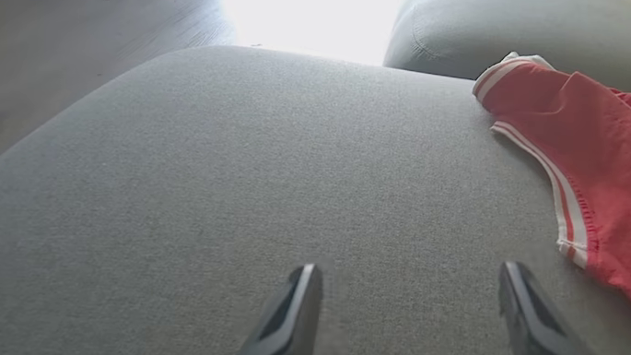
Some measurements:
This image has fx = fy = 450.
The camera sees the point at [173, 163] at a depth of 28.5 cm.
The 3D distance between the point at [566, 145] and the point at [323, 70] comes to 21.5 cm.
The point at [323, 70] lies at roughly 40.8 cm from the camera.
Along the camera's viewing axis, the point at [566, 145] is 28.6 cm out.
